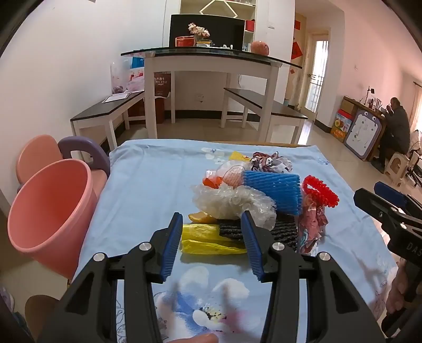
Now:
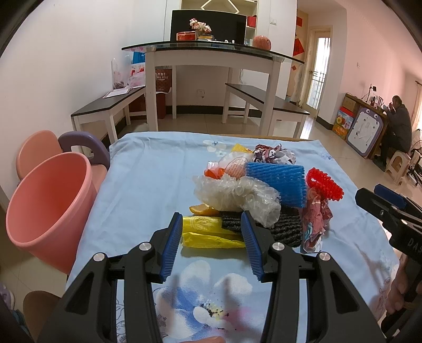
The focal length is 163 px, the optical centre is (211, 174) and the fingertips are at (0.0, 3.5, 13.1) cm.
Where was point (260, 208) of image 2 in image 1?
[256, 217]
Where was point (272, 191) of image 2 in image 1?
[267, 200]
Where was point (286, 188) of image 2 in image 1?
[281, 196]
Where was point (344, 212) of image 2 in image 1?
[340, 216]
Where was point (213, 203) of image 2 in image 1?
[211, 211]
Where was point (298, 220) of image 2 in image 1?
[294, 228]
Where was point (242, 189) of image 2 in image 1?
[239, 198]
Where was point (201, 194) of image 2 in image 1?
[199, 202]
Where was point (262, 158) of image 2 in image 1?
[259, 166]
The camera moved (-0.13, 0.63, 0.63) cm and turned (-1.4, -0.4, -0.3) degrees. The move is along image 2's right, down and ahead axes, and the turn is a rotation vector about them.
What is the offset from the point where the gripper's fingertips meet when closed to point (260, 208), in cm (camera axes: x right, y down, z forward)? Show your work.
Match in image 1: (256, 217)
Lens distortion: small
Without the rotation = (256, 217) rotated by (1.4, 0.4, 0.3) degrees = (257, 213)
Shift in y = 213 - 208 = 5 px, too small to triangulate
Depth: about 14.6 cm
Right of the camera: about 4.6 cm
Down from the camera: about 3.2 cm
Offset = (right, down, depth) - fingertips = (4.6, 3.2, 14.6) - (0.0, 3.5, 13.1) = (4.6, -0.3, 1.5) cm
Between the fingers? no
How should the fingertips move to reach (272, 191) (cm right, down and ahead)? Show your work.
Match in image 1: (267, 200)
Lens distortion: small
Without the rotation = (267, 200) rotated by (1.4, 0.4, 0.3) degrees = (268, 196)
Shift in y = 196 - 191 = 5 px, too small to triangulate
Depth: about 15.3 cm
Right of the camera: about 6.0 cm
Down from the camera: about 1.7 cm
Offset = (right, down, depth) - fingertips = (6.0, 1.7, 15.3) - (0.0, 3.5, 13.1) = (6.0, -1.8, 2.2) cm
Between the fingers? no
